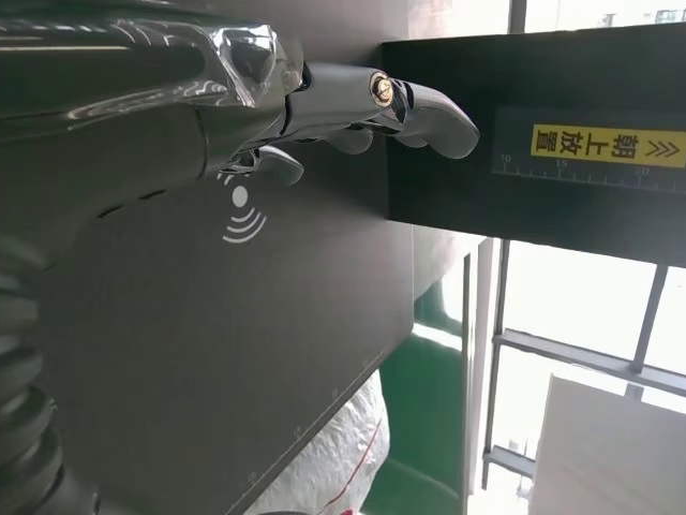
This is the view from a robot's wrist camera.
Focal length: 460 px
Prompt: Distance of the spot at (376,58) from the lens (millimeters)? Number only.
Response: 351

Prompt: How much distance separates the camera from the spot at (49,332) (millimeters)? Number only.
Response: 181

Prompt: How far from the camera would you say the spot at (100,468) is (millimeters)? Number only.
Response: 206

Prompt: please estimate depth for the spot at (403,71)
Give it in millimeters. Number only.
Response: 345

